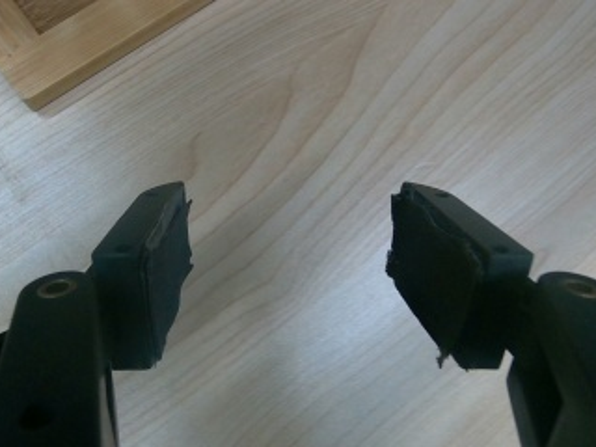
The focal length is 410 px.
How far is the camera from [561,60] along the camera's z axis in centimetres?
20.8

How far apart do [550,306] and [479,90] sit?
0.153 meters

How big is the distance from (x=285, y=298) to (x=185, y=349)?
1.76 inches

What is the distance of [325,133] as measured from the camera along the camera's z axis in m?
0.179

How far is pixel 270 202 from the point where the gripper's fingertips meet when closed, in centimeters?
6.3

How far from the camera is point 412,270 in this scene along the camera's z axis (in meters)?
0.103

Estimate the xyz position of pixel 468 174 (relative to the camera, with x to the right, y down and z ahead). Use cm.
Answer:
(7.7, -2.2, 19.0)

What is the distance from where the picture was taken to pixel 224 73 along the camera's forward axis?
0.173 m

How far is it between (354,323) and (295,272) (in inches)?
1.28

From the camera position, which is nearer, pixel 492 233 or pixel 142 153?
pixel 492 233

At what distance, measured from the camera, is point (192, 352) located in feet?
0.513

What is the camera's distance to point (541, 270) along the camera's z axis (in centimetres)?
19.0

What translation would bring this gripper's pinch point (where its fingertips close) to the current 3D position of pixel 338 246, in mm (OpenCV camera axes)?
(21, 14, 65)

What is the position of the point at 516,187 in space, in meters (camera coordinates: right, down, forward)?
(0.100, -0.017, 0.193)

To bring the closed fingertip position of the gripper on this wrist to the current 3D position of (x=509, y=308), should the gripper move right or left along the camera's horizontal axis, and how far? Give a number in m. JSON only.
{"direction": "right", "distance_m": 0.045}

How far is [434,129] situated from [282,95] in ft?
0.234

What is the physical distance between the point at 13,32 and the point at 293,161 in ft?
0.399

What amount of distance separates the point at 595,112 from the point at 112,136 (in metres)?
0.225

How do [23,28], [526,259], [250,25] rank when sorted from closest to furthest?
[526,259] < [23,28] < [250,25]

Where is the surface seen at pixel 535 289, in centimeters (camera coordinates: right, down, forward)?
(4.3, 1.2, 7.7)

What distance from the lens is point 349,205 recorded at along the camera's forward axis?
0.176 m

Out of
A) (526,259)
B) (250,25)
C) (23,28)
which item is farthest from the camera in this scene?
(250,25)

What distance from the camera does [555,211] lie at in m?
0.196

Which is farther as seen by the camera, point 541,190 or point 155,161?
point 541,190

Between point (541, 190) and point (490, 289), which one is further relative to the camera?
point (541, 190)

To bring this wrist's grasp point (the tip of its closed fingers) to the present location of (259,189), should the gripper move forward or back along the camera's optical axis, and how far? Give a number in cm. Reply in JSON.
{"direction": "forward", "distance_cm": 6.2}

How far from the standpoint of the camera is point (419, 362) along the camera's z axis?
17.4 centimetres
